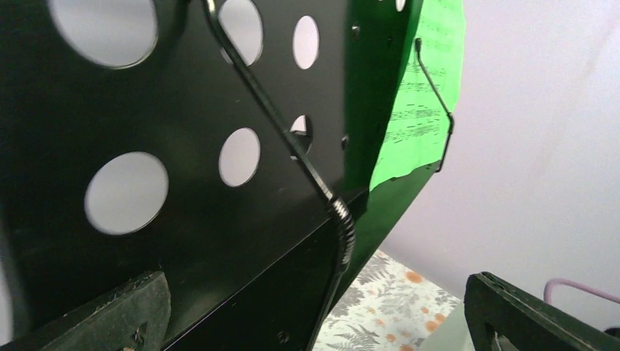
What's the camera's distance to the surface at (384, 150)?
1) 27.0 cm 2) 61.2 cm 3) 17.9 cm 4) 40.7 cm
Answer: 1) 27.0 cm
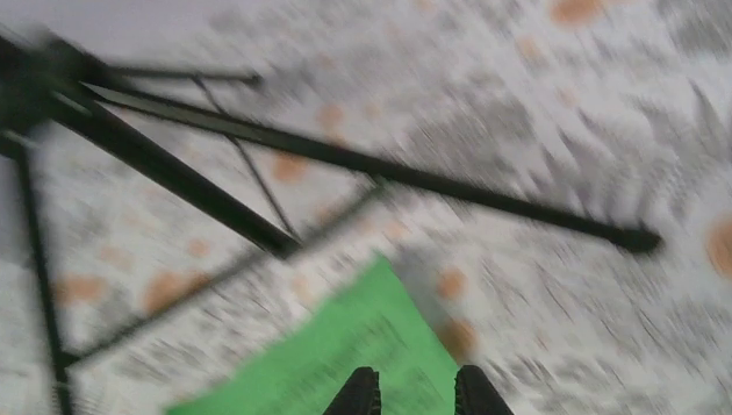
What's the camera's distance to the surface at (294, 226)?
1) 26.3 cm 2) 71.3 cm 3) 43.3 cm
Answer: 3) 43.3 cm
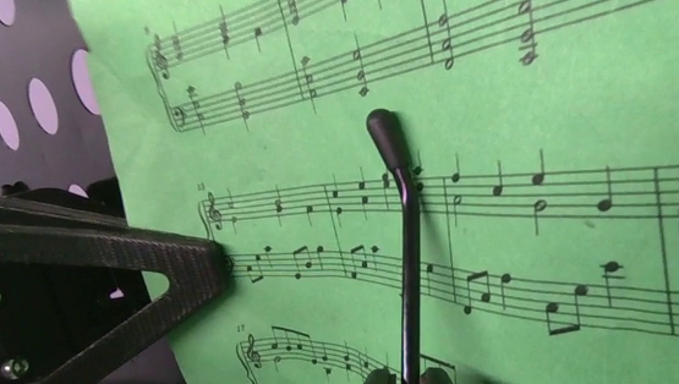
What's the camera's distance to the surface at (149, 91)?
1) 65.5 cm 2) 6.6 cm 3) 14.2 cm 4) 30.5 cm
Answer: 3) 14.2 cm
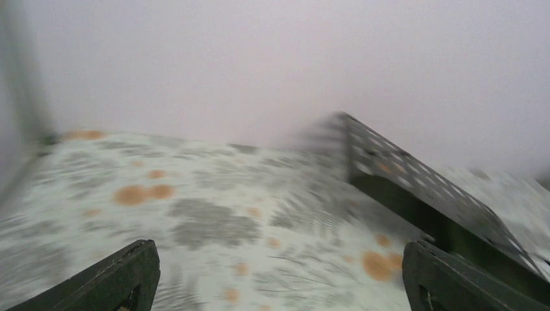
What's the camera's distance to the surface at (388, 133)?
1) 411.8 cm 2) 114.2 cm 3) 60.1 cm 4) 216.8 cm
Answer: 3) 60.1 cm
